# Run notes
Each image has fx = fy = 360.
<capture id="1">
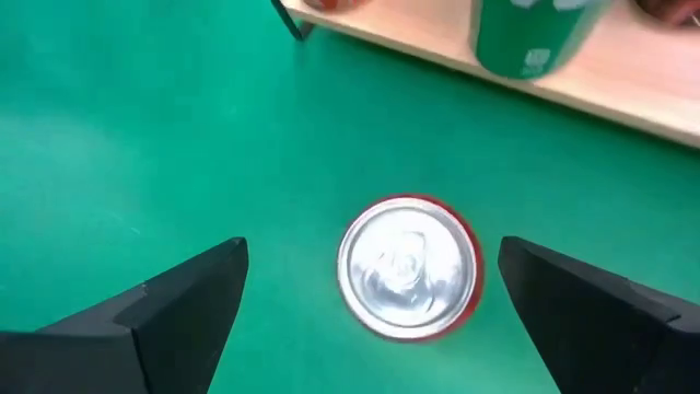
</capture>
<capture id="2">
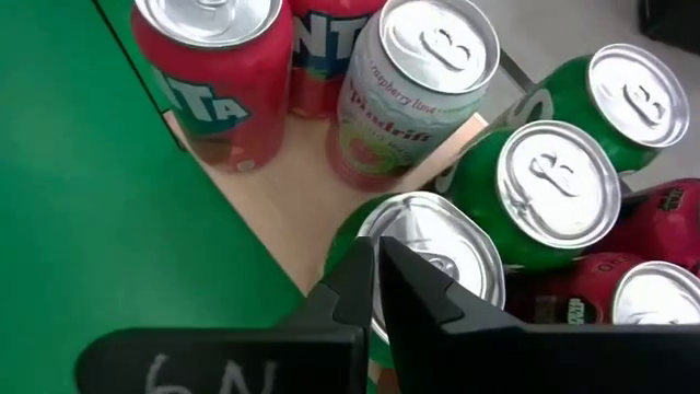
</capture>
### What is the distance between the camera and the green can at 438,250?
11.7 cm

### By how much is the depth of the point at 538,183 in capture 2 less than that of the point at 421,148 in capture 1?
13.6 cm

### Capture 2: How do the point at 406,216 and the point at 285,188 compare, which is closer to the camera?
the point at 406,216

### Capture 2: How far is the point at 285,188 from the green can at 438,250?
14.7 cm

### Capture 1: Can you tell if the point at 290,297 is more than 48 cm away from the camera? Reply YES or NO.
NO

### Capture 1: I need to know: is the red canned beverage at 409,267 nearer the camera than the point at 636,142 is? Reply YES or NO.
YES

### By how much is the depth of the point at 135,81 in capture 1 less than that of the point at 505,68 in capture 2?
113.9 cm

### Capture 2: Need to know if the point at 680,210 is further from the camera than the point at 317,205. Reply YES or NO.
NO

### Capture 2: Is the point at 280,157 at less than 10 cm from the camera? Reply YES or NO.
NO

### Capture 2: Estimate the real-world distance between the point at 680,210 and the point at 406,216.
13.4 cm

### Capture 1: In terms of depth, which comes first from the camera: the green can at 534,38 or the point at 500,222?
the green can at 534,38

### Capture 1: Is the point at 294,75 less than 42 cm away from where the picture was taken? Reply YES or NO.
YES

